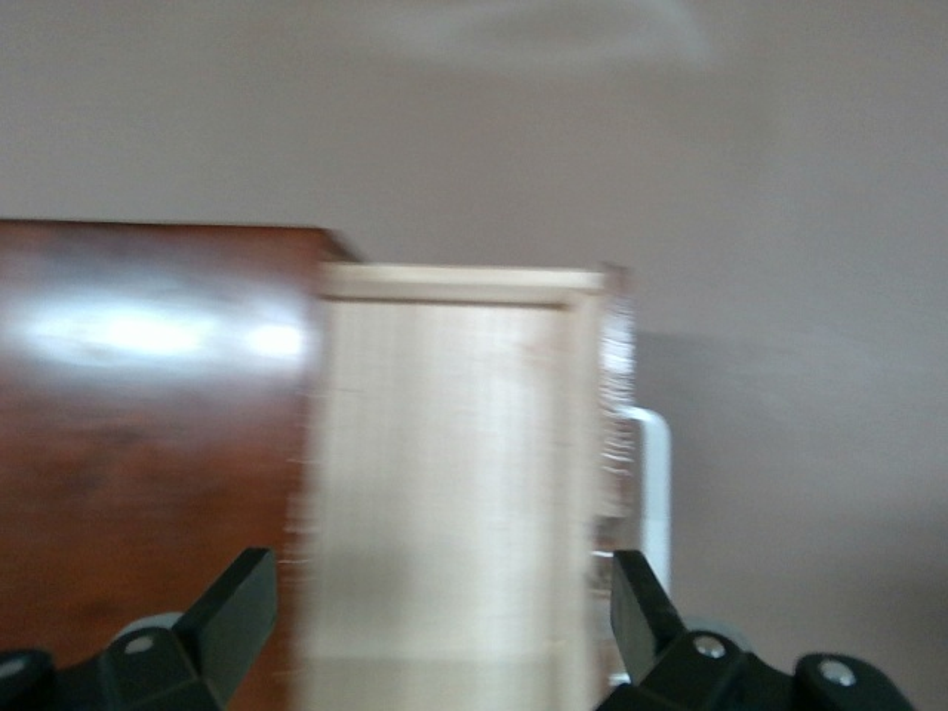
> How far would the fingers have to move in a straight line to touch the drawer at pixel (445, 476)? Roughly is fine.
Distance is 210 millimetres.
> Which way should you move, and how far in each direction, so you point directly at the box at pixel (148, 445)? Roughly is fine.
I'd say 164 millimetres to the left and 6 millimetres up.
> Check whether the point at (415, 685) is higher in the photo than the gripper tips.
No.
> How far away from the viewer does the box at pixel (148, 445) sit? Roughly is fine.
301 millimetres, roughly.
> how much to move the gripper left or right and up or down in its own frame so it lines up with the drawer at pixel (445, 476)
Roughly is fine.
Aligning the claw with the drawer at pixel (445, 476) in the gripper frame takes 12 millimetres to the left and 30 millimetres down.
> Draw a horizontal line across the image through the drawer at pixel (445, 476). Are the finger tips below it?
Yes.
